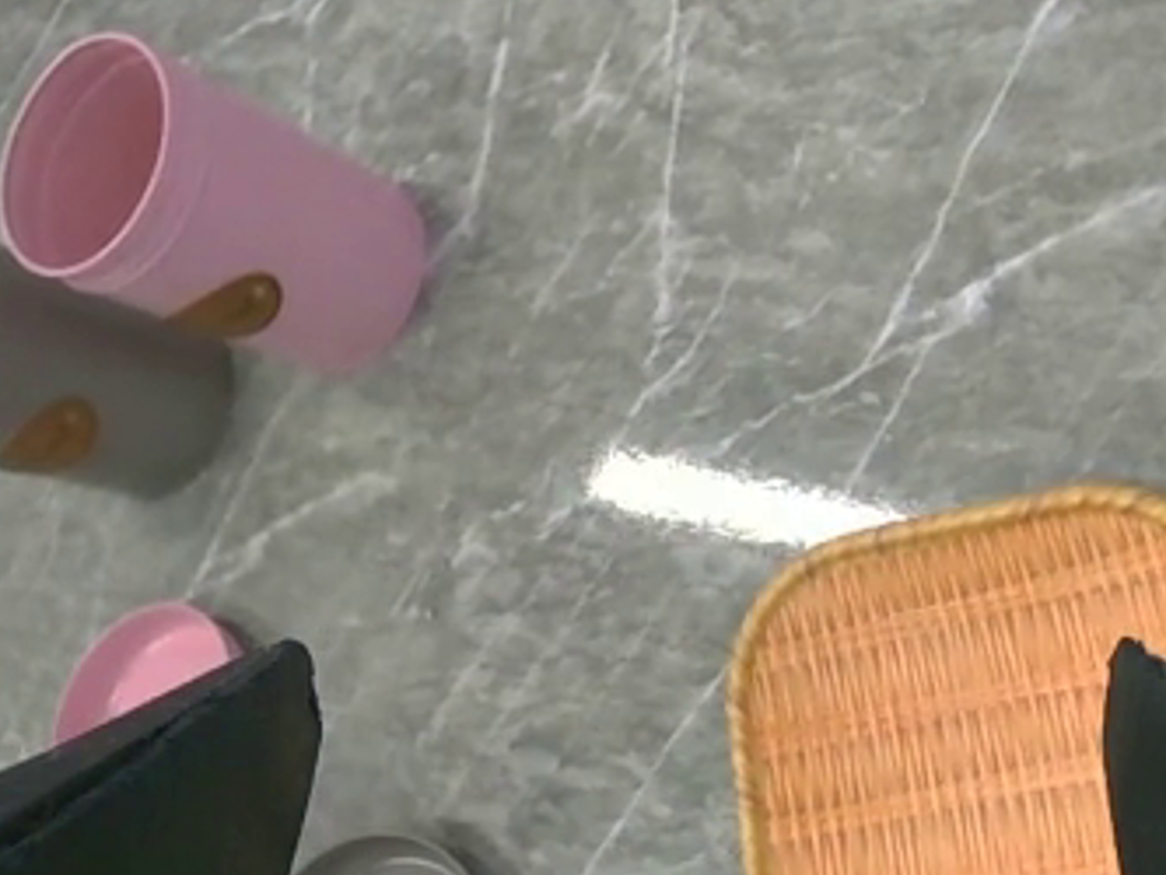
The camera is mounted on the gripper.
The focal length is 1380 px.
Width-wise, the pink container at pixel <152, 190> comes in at 10 centimeters.
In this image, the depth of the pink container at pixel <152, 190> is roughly 54 centimeters.
